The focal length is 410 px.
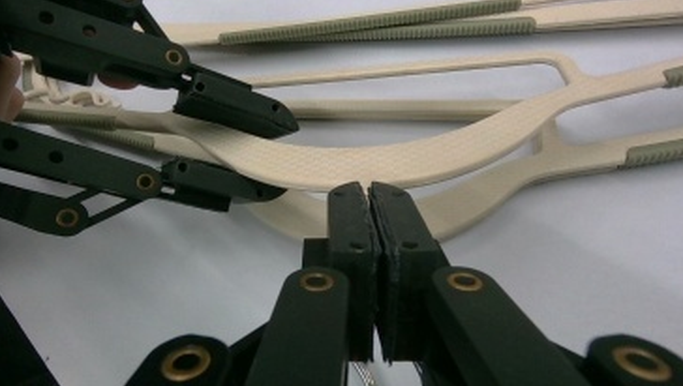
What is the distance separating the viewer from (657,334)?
135mm

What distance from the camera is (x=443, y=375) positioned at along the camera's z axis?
6.8 cm

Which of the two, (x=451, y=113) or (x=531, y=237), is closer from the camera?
(x=531, y=237)

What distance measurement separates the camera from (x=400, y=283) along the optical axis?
2.89 inches

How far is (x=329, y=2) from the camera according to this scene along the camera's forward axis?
231 millimetres

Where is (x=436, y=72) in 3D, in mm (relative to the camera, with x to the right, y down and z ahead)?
(45, -57, 194)

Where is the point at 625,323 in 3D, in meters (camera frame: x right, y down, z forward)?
(0.094, 0.043, 0.138)

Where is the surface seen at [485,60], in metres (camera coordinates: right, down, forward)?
(0.066, -0.061, 0.188)

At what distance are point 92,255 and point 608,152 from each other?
224mm

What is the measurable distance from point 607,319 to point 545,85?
0.101 m

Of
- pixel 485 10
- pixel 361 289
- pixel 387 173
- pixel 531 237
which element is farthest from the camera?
pixel 485 10

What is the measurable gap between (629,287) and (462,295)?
11.2 centimetres

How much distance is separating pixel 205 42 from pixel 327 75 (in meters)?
0.079

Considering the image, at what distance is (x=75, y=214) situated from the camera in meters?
0.114

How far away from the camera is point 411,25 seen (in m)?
0.206

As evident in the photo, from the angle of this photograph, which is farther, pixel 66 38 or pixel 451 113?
pixel 451 113

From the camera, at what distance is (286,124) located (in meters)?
0.149

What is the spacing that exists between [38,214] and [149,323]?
0.073m

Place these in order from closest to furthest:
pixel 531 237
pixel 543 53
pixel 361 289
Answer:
pixel 361 289
pixel 531 237
pixel 543 53

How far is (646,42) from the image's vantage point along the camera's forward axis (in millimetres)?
185

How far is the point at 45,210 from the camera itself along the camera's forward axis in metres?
0.110

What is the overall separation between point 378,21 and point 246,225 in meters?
0.121

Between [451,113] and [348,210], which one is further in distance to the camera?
[451,113]
